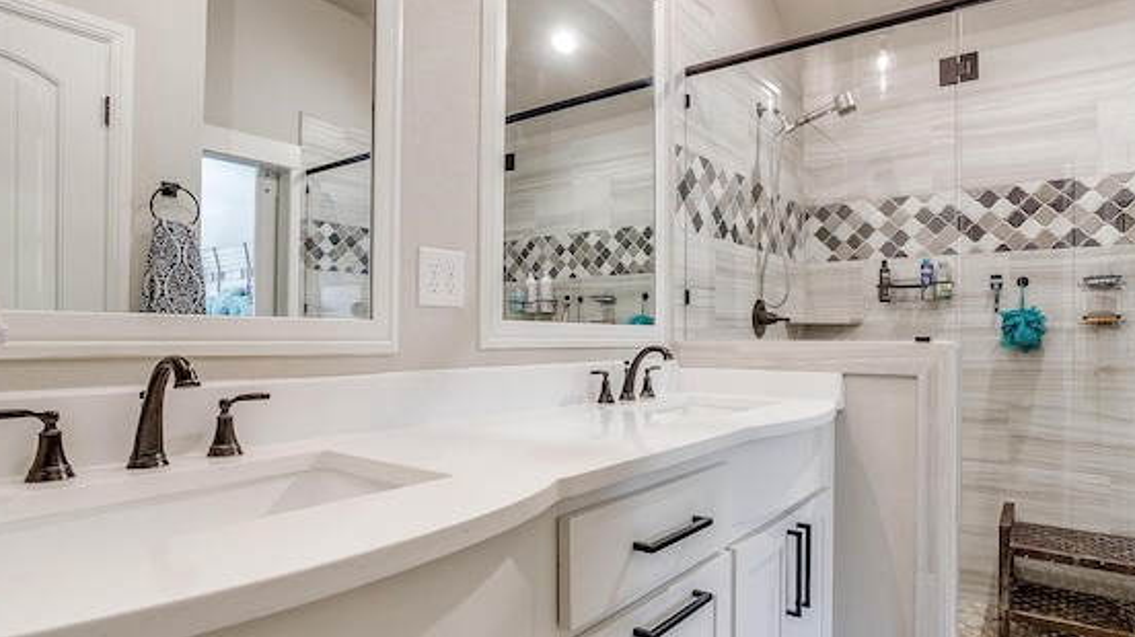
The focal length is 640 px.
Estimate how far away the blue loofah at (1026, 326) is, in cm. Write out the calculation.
Endpoints: (1000, 329), (1047, 329)
Actual span: about 18.2 cm
Span in pixels = 1047 - 1000 = 47 px
Depth = focal length * actual span / span in pixels = 640 * 18.2 / 47 = 247.8 cm
